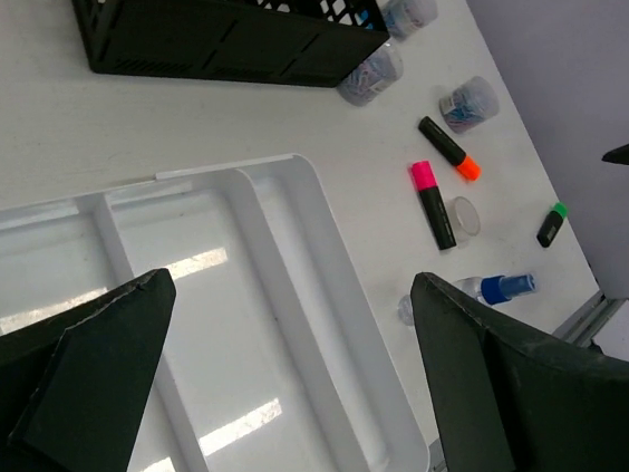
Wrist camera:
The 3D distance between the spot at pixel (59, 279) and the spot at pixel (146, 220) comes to 68 mm.
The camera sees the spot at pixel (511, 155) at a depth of 691 mm.
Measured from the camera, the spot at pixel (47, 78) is 295 mm away.
